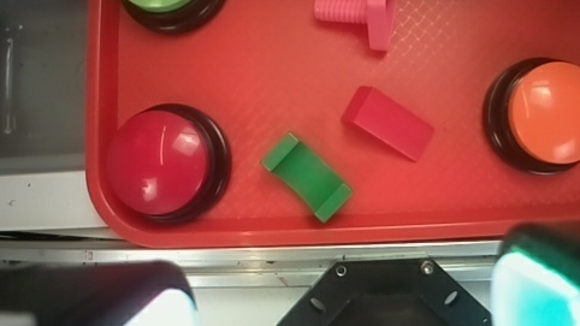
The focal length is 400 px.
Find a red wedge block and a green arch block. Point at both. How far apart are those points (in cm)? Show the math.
Red wedge block: at (389, 123), depth ≈ 29.1 cm
Green arch block: at (306, 177), depth ≈ 28.7 cm
Gap in the image plane ≈ 7.2 cm
Depth gap = 29.1 − 28.7 = 0.4 cm
Total distance = √(gap in the image plane² + depth gap²) = √(7.2² + 0.4²) = 7.2 cm
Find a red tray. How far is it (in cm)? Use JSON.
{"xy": [117, 211], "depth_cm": 28.6}
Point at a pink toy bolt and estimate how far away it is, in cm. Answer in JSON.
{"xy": [359, 15], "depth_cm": 28.6}
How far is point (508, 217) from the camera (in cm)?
29.2
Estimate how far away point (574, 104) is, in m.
0.269
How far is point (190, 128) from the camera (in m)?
0.273
